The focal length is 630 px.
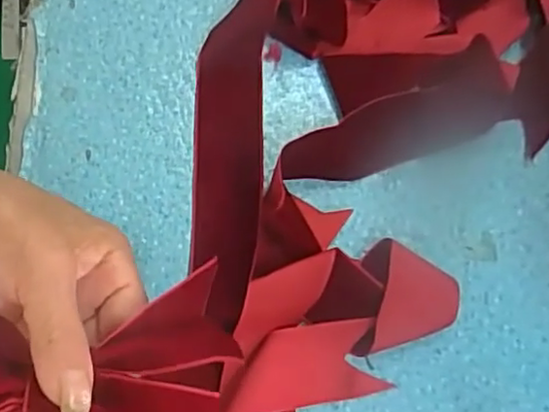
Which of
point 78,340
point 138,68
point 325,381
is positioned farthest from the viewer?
point 138,68

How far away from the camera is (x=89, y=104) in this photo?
0.349m

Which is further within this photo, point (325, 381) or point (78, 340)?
point (325, 381)

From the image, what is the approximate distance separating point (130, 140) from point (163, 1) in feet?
0.314

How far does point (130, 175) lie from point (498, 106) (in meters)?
0.213

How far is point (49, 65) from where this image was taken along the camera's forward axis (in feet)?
1.152

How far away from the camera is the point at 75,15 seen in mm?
367

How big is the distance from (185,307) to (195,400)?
43 millimetres

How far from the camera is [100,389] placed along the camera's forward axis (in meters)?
0.225

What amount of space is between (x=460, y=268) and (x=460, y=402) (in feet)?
0.232

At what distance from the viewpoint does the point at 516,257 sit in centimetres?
38.2

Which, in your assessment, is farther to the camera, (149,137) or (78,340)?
(149,137)

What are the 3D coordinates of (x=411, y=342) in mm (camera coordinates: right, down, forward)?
(67, 71, 347)

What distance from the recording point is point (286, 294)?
0.318m

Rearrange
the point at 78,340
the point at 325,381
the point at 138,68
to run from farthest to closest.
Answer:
1. the point at 138,68
2. the point at 325,381
3. the point at 78,340

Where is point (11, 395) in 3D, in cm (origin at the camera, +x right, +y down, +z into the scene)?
(-9.8, 7.1, 21.8)

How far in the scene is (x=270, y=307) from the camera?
1.033ft

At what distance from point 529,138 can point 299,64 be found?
136mm

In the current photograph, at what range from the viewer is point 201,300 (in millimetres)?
262

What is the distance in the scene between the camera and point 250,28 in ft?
1.263

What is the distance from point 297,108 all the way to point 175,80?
73 millimetres

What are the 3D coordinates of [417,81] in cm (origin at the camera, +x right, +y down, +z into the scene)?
(7.4, -6.8, 37.7)

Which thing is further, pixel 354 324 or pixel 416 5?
pixel 416 5
